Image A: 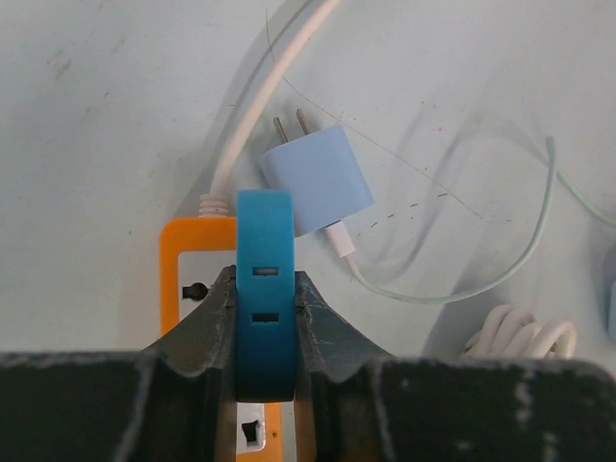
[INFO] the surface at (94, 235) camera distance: 18cm
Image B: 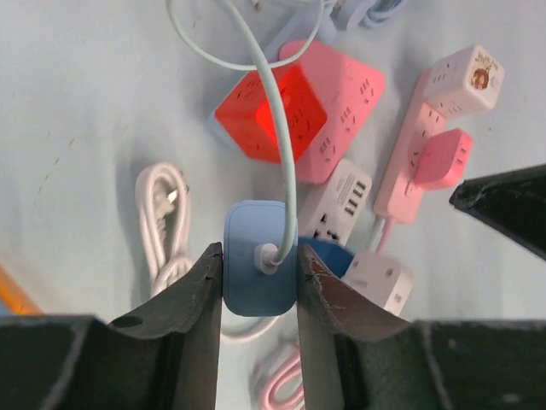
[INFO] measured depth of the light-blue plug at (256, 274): 13cm
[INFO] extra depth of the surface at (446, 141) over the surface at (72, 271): 10cm
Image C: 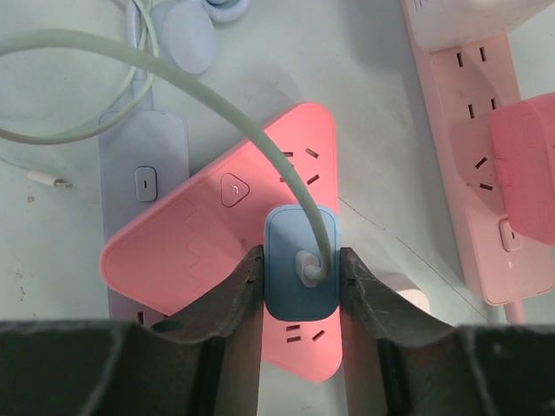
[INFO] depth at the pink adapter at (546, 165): 14cm
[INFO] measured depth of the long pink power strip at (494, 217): 19cm
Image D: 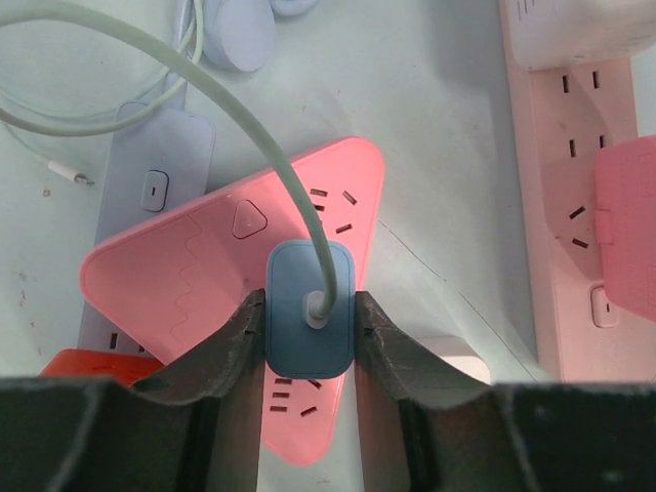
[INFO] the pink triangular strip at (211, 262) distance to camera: 18cm
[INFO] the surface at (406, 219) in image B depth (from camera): 42cm
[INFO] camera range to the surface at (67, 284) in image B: 30cm
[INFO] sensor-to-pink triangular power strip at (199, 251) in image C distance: 18cm
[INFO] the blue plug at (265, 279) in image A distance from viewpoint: 12cm
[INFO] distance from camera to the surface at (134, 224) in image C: 18cm
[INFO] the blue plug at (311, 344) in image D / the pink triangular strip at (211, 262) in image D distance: 7cm
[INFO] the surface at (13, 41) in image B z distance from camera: 29cm
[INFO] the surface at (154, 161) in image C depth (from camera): 20cm
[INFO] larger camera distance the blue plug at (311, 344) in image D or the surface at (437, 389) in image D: The blue plug at (311, 344) in image D
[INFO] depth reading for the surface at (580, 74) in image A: 26cm
